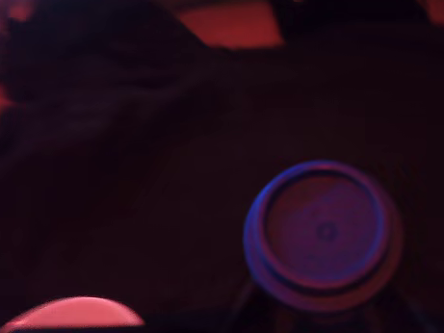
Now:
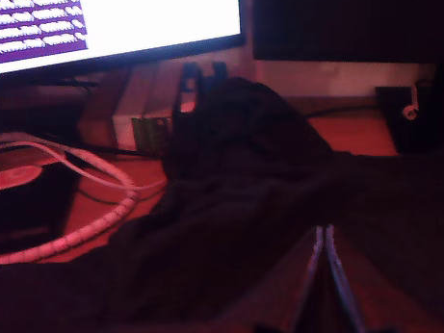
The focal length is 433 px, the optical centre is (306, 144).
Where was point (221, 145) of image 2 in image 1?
[66, 56]
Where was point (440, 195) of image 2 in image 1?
[320, 83]
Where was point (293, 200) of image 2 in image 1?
[153, 111]
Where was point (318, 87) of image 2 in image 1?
out of view
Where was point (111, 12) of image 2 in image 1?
out of view
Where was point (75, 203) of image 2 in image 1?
out of view
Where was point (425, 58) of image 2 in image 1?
out of view
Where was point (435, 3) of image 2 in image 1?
out of view
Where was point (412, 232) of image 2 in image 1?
[289, 126]
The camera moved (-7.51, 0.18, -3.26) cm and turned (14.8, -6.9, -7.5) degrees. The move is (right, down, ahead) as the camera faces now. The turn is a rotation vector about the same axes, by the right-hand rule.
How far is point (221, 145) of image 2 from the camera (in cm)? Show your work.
Same point in image 1: (66, 56)
Lens distortion: small
Corrected for the turn = (66, 56) rotated by (-14.8, 6.9, 7.5) degrees = (141, 146)
Disparity in x = 141 - 221 = -80 px
Pixels from centre = 141 - 306 = -165 px
Depth = (focal length × move right - pixels from centre × move ahead) / disparity = (433 × (-7.51) - (-165) × (-3.26)) / (-80) = (-3251.83 - 537.9) / (-80) = -3789.73 / (-80) = 47.4 cm
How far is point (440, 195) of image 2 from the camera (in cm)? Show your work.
Same point in image 1: (320, 83)
Lens distortion: small
Corrected for the turn = (320, 83) rotated by (-14.8, 6.9, 7.5) degrees = (373, 201)
Disparity in x = 373 - 440 = -67 px
Pixels from centre = 373 - 306 = 67 px
Depth = (focal length × move right - pixels from centre × move ahead) / disparity = (433 × (-7.51) - 67 × (-3.26)) / (-67) = (-3251.83 - (-218.42)) / (-67) = -3033.41 / (-67) = 45.3 cm
